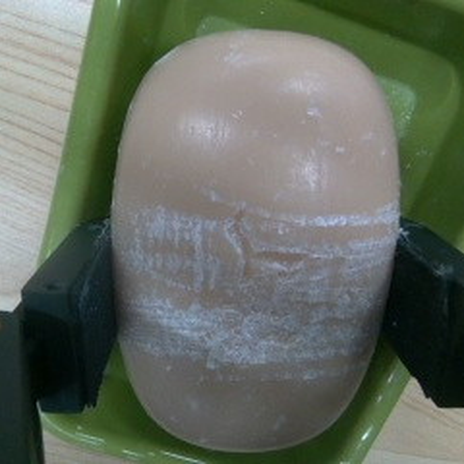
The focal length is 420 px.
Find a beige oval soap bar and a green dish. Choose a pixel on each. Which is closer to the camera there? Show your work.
Beige oval soap bar: at (254, 209), depth ≈ 7.1 cm
Green dish: at (463, 57), depth ≈ 9.3 cm
Depths: 7.1 < 9.3
Closer to the camera: beige oval soap bar
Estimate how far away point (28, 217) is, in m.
0.128
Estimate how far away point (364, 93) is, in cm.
7.3
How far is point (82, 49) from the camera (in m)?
0.112
